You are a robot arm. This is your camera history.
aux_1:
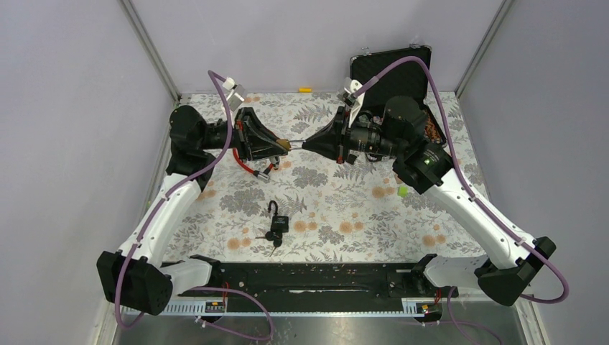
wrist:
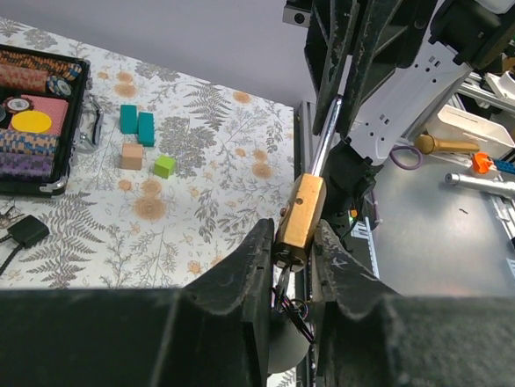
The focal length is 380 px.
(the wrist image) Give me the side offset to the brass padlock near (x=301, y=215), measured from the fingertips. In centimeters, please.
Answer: right: 0.4
